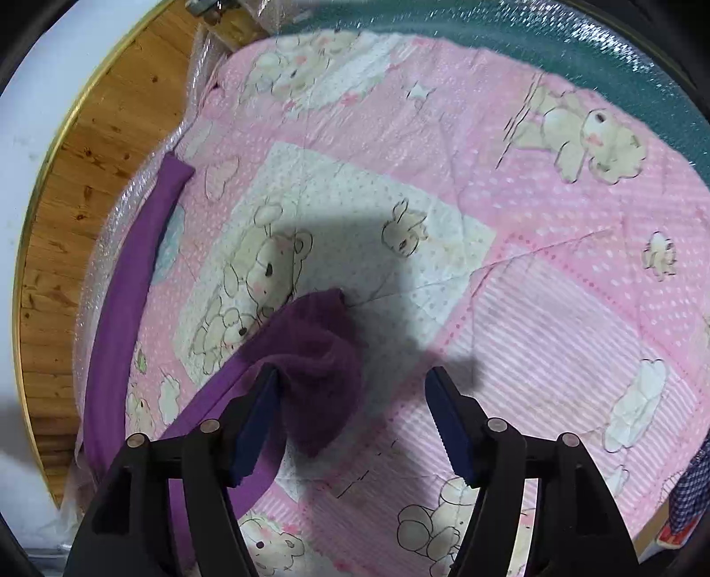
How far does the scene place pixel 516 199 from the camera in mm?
132

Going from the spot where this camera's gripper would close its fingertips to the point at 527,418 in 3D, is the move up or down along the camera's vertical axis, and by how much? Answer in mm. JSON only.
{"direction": "down", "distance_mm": 28}

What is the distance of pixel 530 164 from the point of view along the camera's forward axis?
0.423ft

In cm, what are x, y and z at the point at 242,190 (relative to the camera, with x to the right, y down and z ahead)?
(-10.3, -10.0, 22.3)

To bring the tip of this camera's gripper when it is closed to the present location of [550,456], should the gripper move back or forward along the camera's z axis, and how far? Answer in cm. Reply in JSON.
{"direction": "back", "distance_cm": 7.1}

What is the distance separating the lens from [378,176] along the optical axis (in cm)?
17.0

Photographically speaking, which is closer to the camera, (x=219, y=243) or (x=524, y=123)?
(x=524, y=123)

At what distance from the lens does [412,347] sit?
5.80 inches

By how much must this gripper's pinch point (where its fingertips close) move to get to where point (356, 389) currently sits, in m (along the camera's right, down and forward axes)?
(0.000, 0.015, 0.018)

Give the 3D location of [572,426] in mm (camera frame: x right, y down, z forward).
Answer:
(121, 70, 101)

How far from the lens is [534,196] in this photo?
12.7cm

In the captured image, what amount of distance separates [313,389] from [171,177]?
0.337 meters

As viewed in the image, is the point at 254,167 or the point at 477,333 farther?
the point at 254,167

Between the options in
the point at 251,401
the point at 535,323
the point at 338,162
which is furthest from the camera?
the point at 338,162

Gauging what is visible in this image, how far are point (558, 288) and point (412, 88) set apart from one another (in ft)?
0.599

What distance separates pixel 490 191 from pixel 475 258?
4.3 centimetres

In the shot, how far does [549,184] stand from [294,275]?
0.178m

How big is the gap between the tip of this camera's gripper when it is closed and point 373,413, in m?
0.037

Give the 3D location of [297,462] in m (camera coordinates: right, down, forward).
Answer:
(-0.039, 0.114, 0.162)

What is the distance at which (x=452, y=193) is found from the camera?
0.148m

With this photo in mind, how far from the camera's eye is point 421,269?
0.151 meters

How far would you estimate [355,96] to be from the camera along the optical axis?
0.188 meters

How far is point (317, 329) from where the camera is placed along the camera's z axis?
15.7 cm

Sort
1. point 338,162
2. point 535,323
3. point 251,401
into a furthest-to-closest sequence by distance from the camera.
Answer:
point 338,162 > point 535,323 > point 251,401

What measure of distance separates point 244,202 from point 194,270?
0.084m

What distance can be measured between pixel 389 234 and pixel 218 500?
154mm

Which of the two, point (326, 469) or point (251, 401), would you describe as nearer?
point (251, 401)
